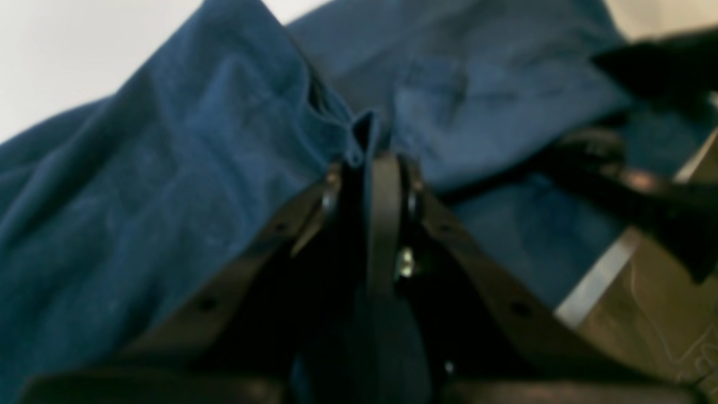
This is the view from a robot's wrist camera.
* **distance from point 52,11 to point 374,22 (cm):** 14
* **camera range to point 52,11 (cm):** 14
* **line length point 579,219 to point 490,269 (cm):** 13
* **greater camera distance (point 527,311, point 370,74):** point 370,74
